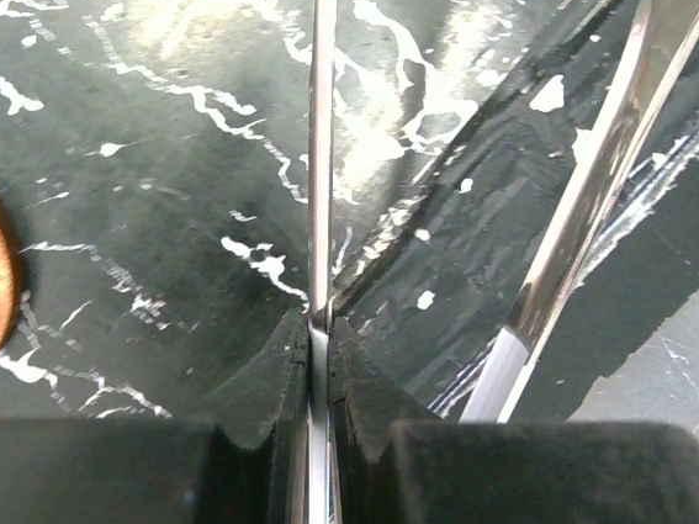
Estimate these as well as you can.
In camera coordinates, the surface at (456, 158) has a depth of 21.1 centimetres.
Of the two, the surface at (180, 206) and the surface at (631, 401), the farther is the surface at (631, 401).
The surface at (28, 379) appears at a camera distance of 21.2 centimetres.
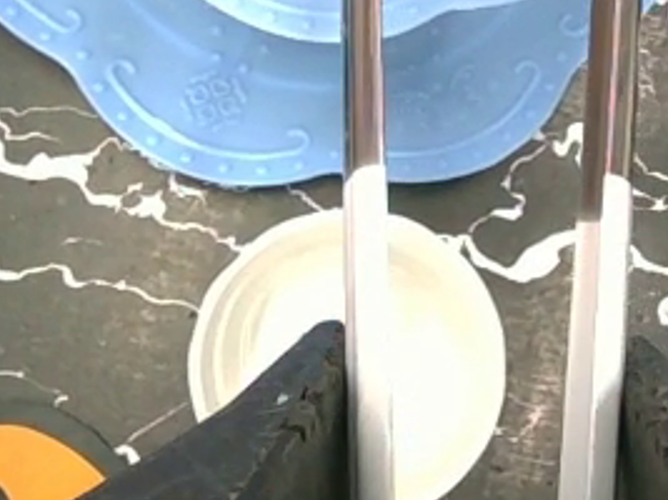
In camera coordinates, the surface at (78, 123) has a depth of 39.1 centimetres.
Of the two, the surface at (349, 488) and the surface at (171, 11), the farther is the surface at (171, 11).
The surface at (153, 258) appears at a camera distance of 39.1 centimetres.
